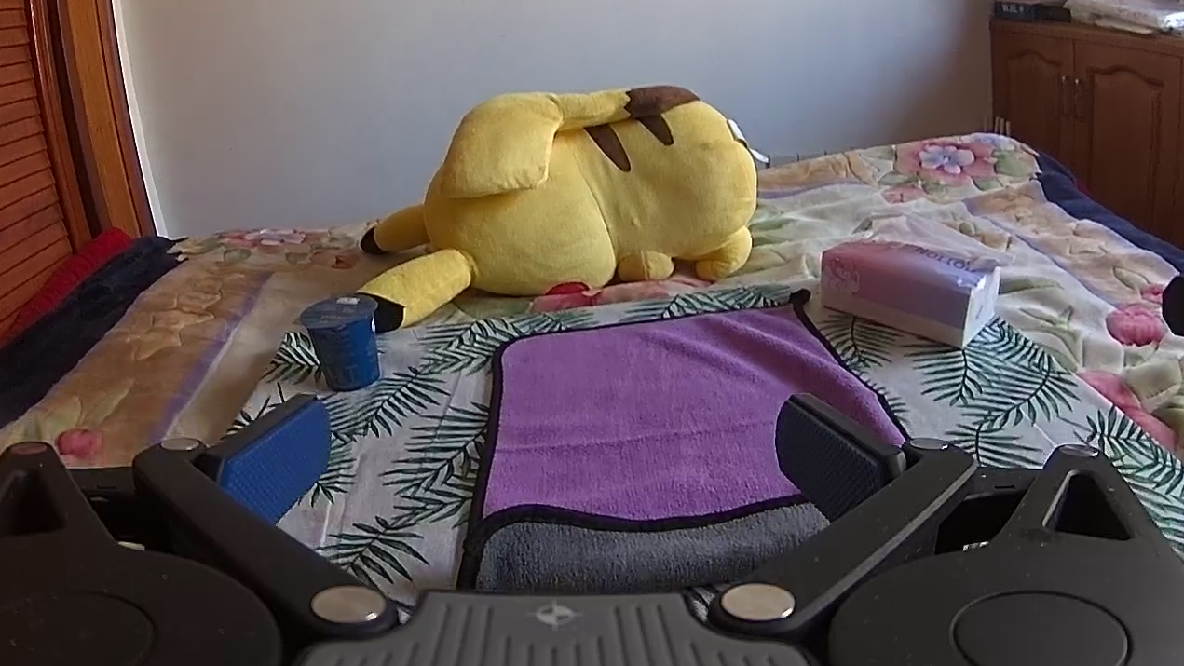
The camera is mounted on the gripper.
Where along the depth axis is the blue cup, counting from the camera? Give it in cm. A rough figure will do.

approximately 53 centimeters

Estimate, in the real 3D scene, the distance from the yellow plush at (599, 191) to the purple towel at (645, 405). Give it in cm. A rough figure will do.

approximately 31 centimeters

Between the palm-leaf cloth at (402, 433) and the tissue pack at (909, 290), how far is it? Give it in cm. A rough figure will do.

approximately 42 centimeters

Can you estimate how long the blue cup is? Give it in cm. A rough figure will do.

approximately 8 centimeters

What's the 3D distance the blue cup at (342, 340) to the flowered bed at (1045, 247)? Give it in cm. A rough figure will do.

approximately 78 centimeters

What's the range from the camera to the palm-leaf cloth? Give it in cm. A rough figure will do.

approximately 48 centimeters

